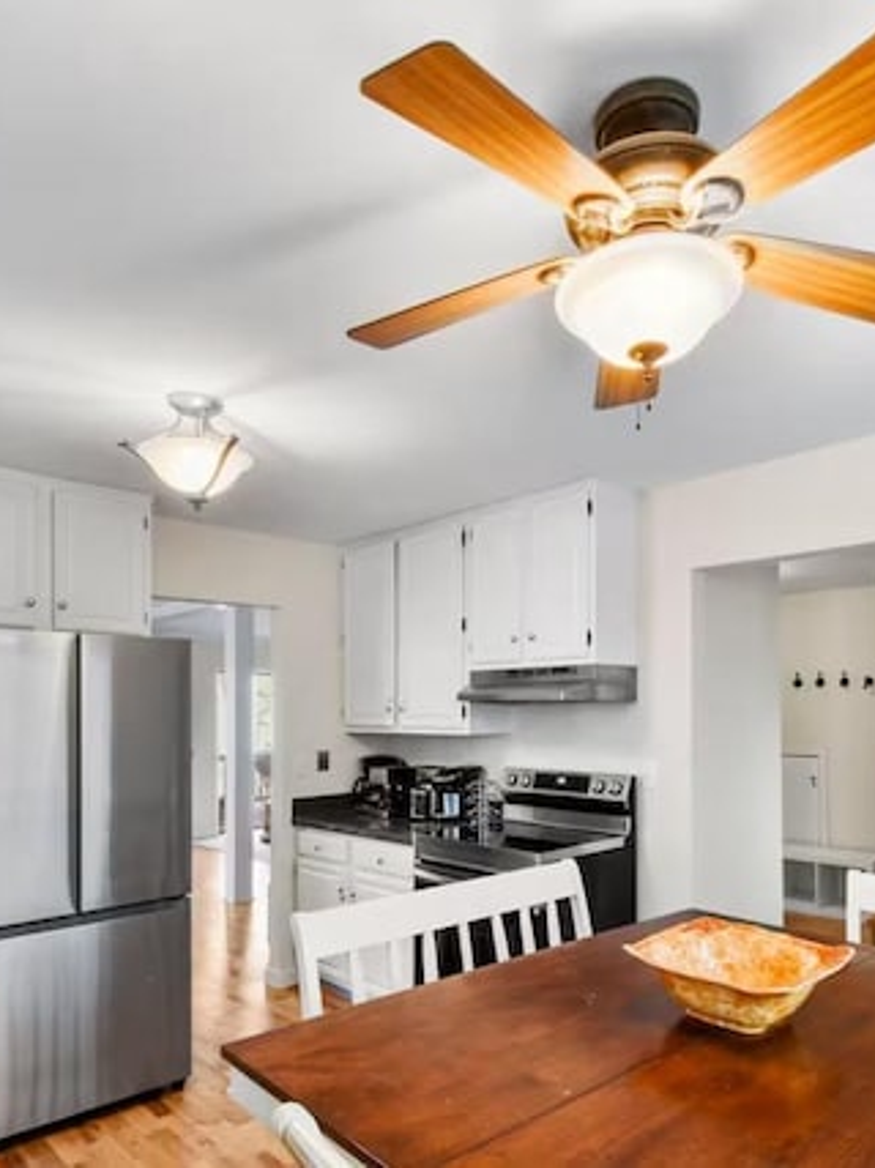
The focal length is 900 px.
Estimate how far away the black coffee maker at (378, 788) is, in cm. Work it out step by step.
Edges: (381, 754), (381, 811)
True size ~ 30.8 cm
Apparent size = 811 - 754 = 57 px
Distance from the camera = focal length * true size / apparent size = 900 * 30.8 / 57 = 486.3 cm
